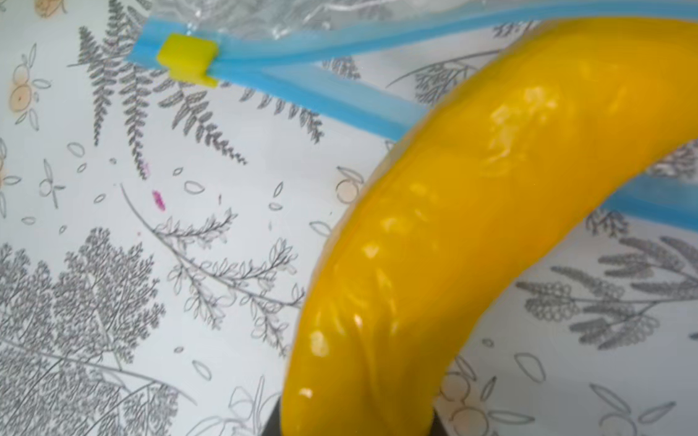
* **camera range to point [405, 426]:** 7.2 cm.
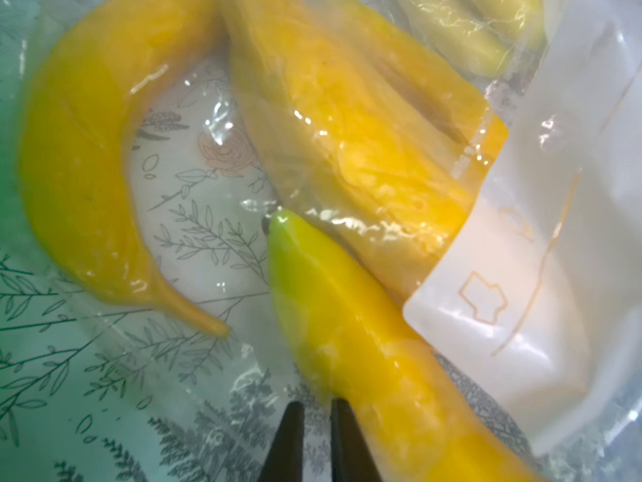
* **camera range to point [200, 389]:** 11.8 cm.
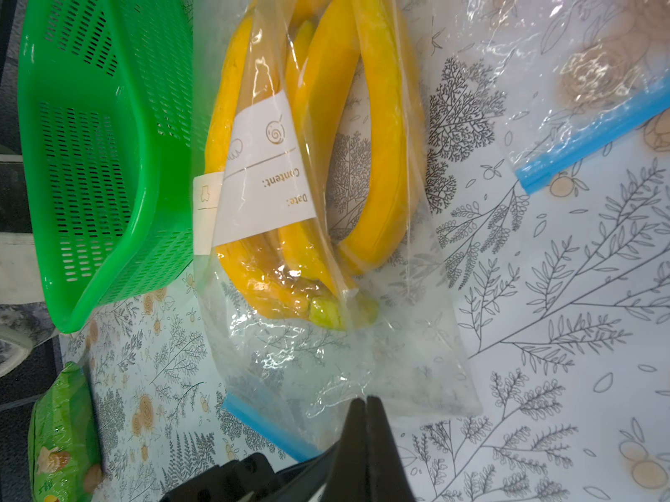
* **camera range to point [501, 152]:** 15.2 cm.
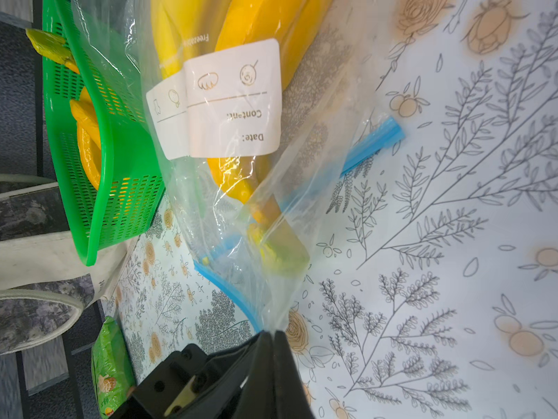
* **camera range to point [27, 17]:** 38.8 cm.
